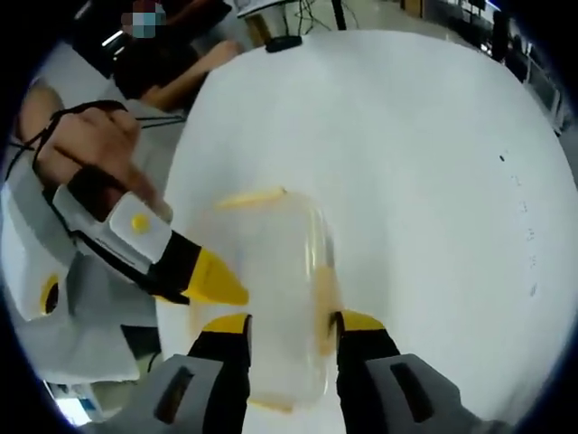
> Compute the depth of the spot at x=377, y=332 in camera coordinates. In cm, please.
7.5 centimetres.
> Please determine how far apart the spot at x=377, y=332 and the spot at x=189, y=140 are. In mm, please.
412 millimetres.
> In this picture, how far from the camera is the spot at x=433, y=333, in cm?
13.5 centimetres.
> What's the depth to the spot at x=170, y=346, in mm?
214 millimetres.
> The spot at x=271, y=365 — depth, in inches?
6.7 inches.
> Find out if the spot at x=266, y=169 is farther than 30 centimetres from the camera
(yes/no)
No.
